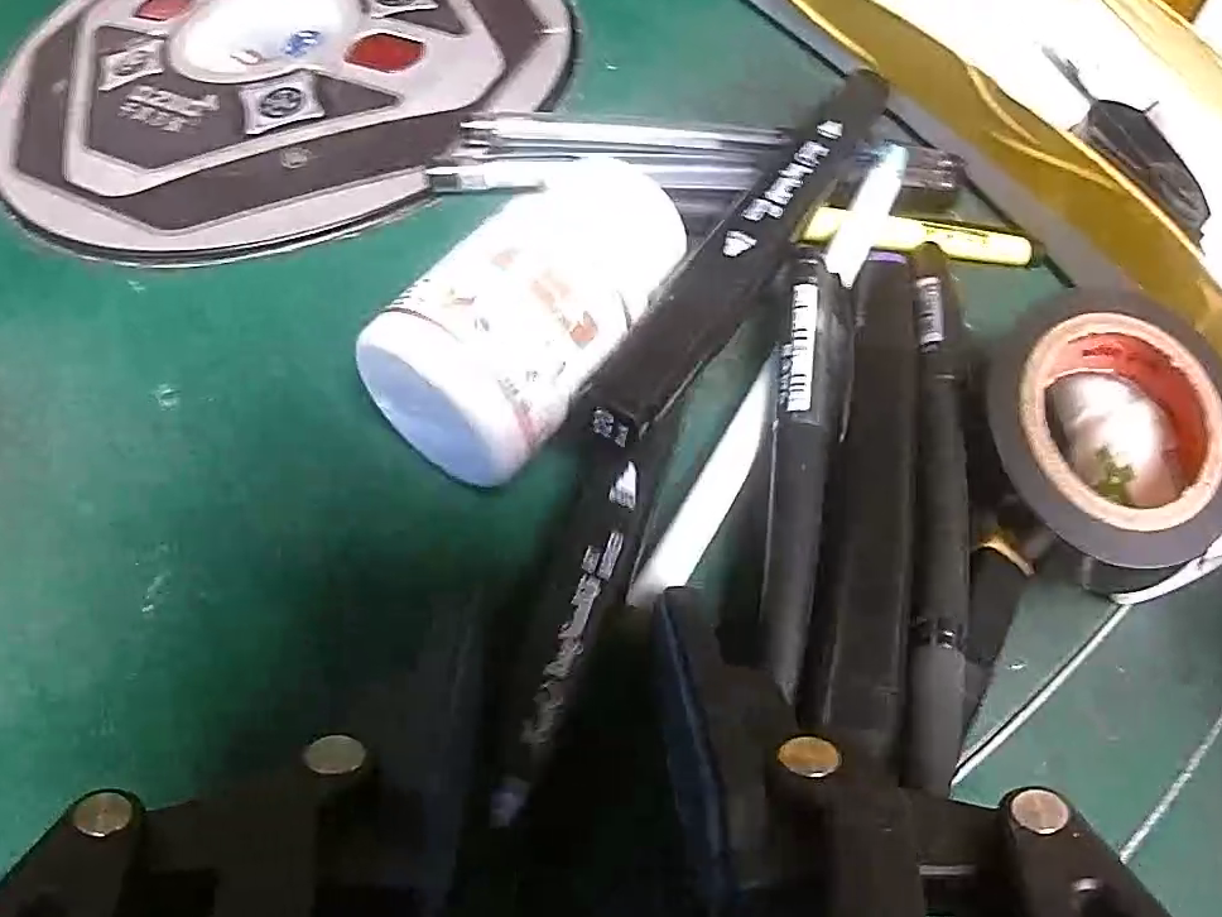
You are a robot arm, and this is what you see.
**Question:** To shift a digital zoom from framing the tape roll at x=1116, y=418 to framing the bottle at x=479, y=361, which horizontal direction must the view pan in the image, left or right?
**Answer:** left

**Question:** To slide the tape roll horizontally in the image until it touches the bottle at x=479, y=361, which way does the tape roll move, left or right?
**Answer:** left

